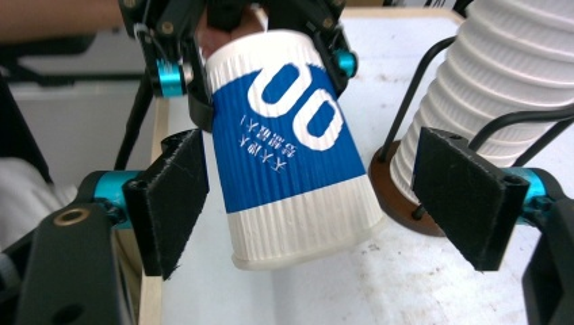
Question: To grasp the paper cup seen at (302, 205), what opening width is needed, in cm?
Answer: Around 5.6 cm, I'd say.

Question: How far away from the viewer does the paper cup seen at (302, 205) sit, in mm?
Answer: 107 mm from the camera.

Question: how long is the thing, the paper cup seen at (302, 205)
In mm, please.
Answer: It's 91 mm long.

